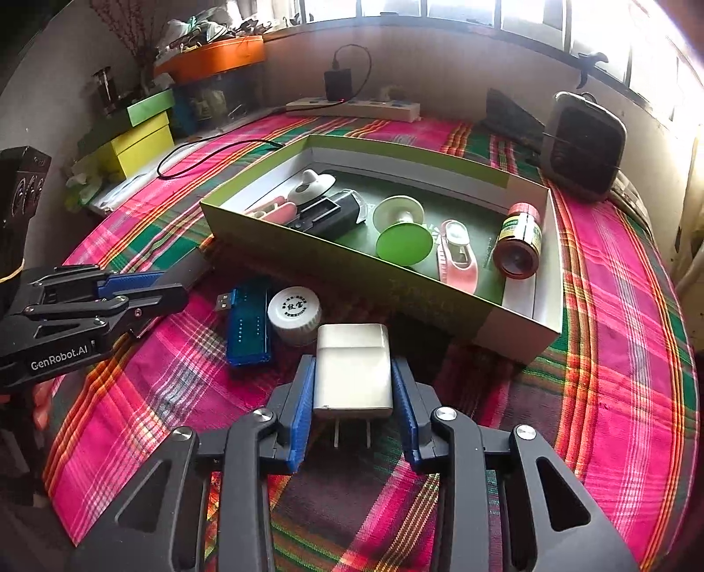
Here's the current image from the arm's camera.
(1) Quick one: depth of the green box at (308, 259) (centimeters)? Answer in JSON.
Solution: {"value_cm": 15.3}
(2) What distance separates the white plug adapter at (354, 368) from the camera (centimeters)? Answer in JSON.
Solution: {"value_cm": 11.0}
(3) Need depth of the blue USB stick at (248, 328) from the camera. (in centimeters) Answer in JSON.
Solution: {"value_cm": 13.1}
